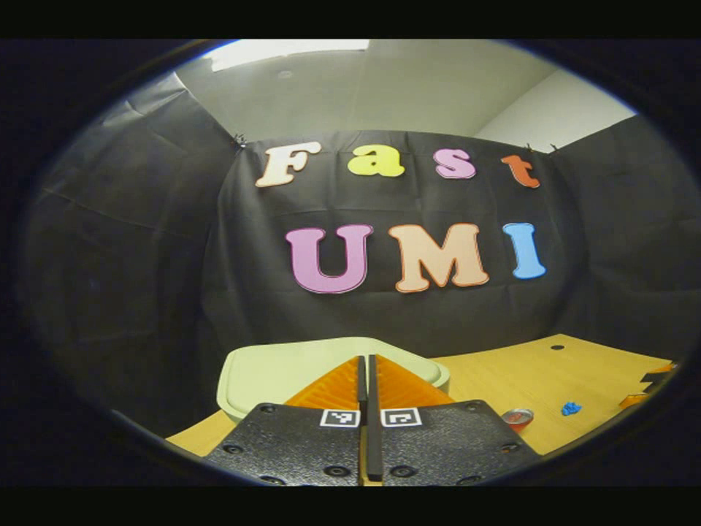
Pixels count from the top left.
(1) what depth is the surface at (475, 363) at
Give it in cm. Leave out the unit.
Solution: 63.5
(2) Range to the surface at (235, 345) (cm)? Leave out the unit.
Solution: 74.9
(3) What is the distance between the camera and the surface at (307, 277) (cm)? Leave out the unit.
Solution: 78.5
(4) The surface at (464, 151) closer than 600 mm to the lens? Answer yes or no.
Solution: No
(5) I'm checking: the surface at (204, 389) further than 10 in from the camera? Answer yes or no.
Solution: Yes
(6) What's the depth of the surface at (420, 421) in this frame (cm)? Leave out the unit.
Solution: 6.1
